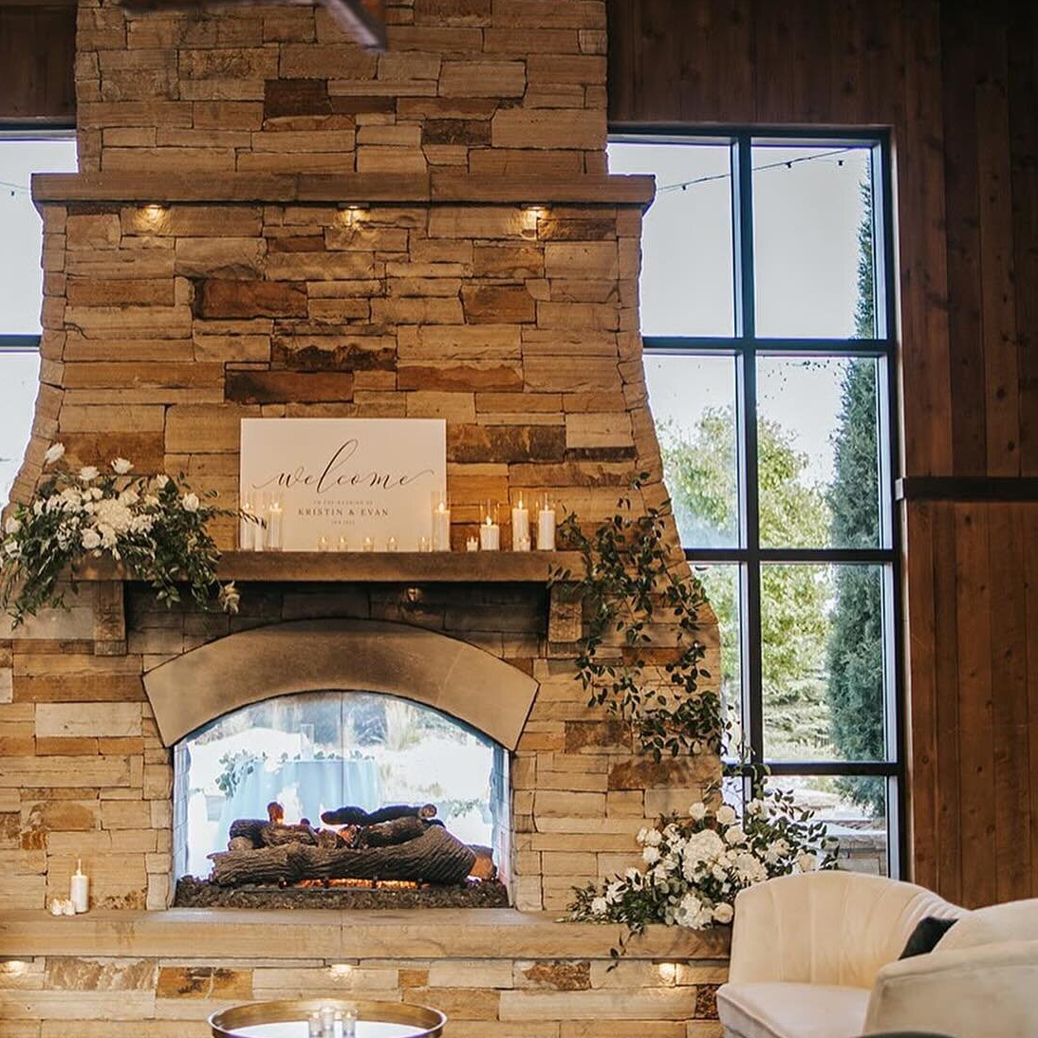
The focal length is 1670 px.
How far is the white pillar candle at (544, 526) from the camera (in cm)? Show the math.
Edge pixels: (546, 506), (545, 551)
Real size ≈ 17.5 cm
Apparent size = √((546 − 545)² + (551 − 506)²) = 45 px
Depth = focal length × real size ÷ apparent size = 1670 × 17.5 ÷ 45 = 649.4 cm
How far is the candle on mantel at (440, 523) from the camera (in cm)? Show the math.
Edge pixels: (440, 500), (440, 552)
Real size ≈ 20.3 cm
Apparent size = 552 − 500 = 52 px
Depth = focal length × real size ÷ apparent size = 1670 × 20.3 ÷ 52 = 651.9 cm
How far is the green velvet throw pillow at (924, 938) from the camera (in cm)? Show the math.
Edge pixels: (899, 959), (956, 919)
Real size ≈ 18.8 cm
Apparent size = √((956 − 899)² + (959 − 919)²) = 70 px
Depth = focal length × real size ÷ apparent size = 1670 × 18.8 ÷ 70 = 448.5 cm
